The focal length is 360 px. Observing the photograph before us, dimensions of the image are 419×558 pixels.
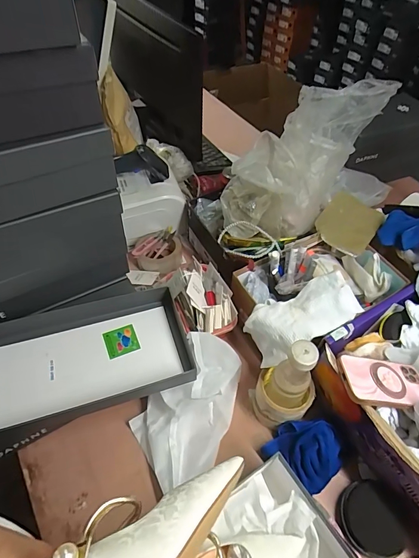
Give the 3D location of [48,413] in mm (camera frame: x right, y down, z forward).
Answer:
(-205, 171, 480)

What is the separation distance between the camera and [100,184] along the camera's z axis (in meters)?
0.519

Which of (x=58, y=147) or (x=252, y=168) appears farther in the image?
(x=252, y=168)

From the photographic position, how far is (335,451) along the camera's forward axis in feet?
1.804

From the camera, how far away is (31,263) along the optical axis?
0.553 meters

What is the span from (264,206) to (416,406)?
407 millimetres

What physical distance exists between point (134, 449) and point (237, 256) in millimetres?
369

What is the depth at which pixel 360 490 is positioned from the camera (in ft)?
1.722

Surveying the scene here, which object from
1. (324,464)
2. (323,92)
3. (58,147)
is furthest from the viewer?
(323,92)

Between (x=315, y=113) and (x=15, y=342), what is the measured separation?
66.8 cm

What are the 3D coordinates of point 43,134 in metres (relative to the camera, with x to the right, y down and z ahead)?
(-0.197, -0.173, 0.440)

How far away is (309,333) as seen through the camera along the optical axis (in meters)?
0.564

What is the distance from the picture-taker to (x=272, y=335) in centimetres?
58.9

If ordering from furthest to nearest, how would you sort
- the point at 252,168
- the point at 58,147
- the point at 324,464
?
the point at 252,168 → the point at 324,464 → the point at 58,147

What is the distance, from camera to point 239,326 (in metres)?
0.687

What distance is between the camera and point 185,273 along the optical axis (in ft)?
2.256

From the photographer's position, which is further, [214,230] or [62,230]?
[214,230]

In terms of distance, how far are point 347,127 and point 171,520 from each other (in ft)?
2.346

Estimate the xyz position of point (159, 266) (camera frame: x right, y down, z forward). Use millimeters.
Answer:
(-107, -28, 789)

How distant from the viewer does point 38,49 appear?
1.215ft

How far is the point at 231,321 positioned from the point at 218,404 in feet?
0.469

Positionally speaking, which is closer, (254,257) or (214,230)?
(254,257)
